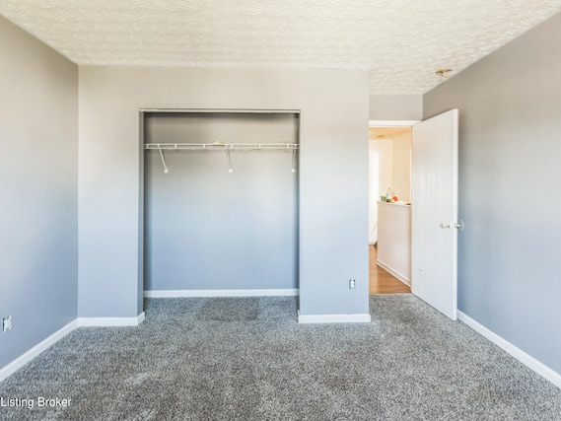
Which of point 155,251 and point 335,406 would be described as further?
point 155,251

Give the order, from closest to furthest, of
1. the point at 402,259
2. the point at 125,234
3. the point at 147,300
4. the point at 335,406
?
1. the point at 335,406
2. the point at 125,234
3. the point at 147,300
4. the point at 402,259

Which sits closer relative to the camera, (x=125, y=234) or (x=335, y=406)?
(x=335, y=406)

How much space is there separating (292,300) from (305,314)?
1.97 feet

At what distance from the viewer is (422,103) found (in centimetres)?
357

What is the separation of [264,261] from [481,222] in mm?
2328

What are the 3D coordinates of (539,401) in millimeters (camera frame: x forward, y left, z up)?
(1818, -1633, -1206)

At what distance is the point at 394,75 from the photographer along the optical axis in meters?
2.99

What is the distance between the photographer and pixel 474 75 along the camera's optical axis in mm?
2748

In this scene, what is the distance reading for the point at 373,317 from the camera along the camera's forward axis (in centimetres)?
298

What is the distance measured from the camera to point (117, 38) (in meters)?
2.25

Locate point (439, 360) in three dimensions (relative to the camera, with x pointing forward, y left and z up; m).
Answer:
(2.24, -1.24, -1.17)

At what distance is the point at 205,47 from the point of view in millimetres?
2402

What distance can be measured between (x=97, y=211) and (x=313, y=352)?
2375 mm

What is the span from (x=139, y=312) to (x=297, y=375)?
5.75 feet

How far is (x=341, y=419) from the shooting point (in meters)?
1.64

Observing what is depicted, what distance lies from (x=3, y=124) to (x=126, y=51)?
1.11 meters

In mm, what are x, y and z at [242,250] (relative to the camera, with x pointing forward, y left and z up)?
(3555, 485, -508)

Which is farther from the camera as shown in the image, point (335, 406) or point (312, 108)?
point (312, 108)

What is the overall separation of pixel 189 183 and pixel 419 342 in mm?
2910

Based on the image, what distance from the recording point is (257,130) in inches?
137

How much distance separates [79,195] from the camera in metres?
2.70

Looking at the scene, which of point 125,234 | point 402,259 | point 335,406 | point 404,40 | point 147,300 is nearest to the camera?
point 335,406
